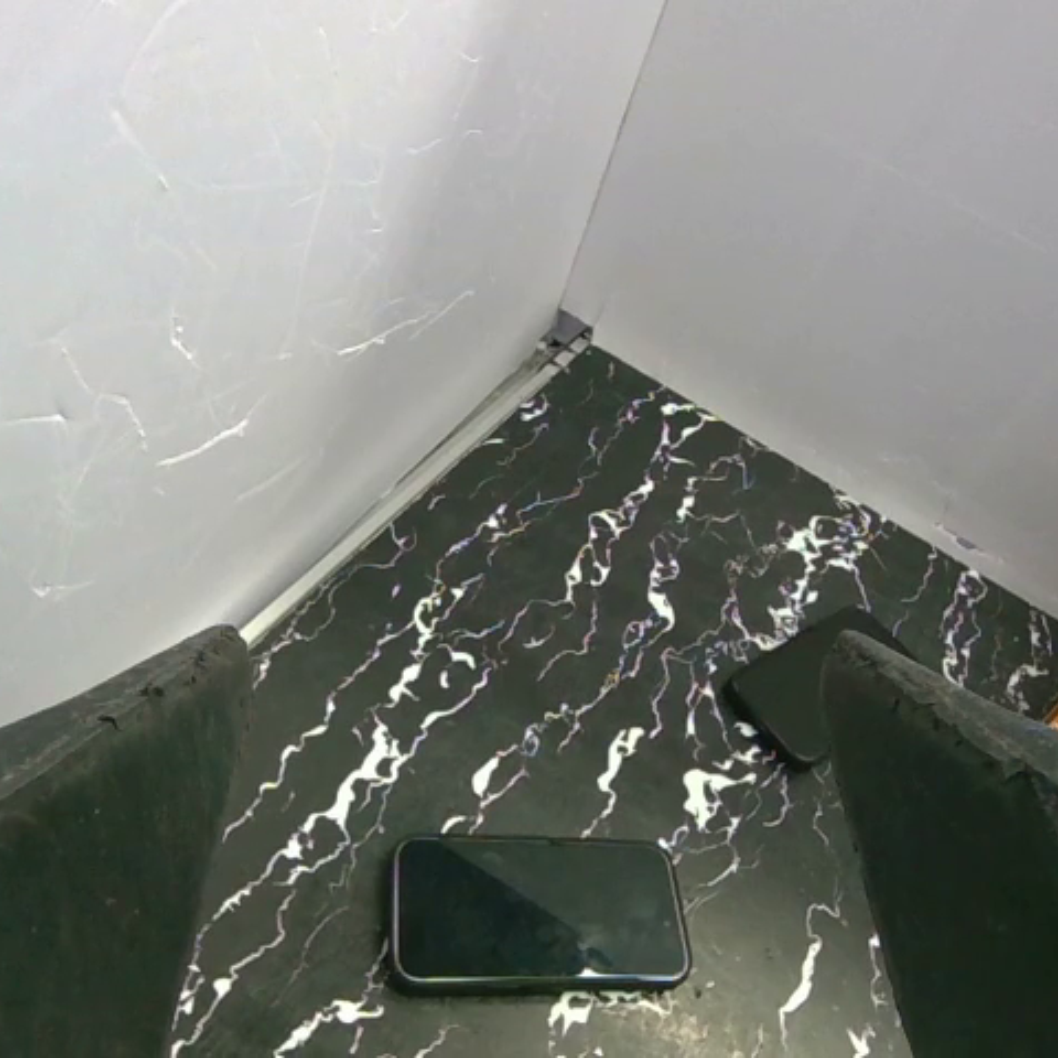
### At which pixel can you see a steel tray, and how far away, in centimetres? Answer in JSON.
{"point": null, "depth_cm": null}

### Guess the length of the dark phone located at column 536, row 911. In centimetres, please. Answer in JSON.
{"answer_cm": 15.1}

